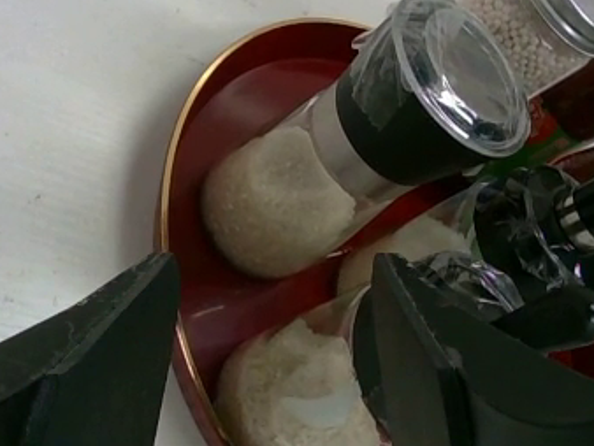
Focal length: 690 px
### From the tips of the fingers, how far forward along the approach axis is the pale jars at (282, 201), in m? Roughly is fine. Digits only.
0.09

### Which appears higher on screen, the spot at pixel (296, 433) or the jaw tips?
the jaw tips

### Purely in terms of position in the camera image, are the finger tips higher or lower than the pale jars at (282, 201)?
lower

